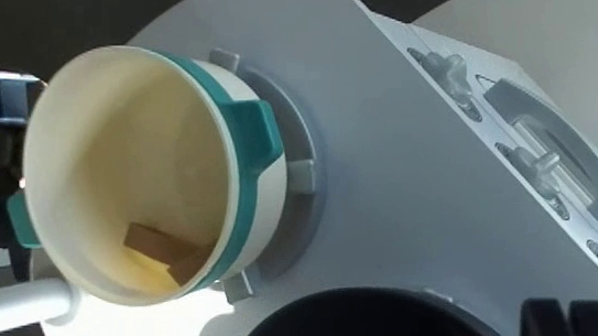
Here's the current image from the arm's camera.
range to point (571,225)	394 mm
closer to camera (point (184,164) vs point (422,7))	point (184,164)
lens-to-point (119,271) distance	437 mm
